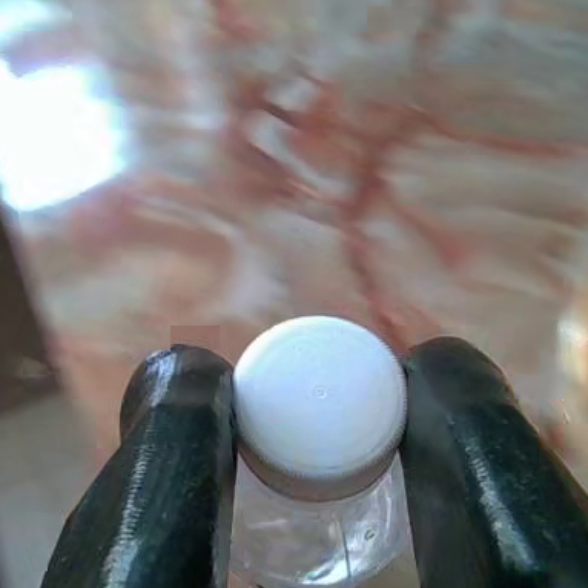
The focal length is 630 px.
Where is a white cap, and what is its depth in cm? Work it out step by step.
Location: (318, 381)
Opposite edges: (320, 317), (320, 499)
Apparent span = 499 − 317 = 182 px
Actual span ≈ 2.8 cm
Depth = focal length × actual span / apparent span = 630 × 2.8 / 182 = 9.7 cm
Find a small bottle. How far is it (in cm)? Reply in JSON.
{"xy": [349, 410], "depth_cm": 9.2}
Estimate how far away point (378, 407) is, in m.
0.09
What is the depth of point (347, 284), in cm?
27.1
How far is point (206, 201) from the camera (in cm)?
30.3
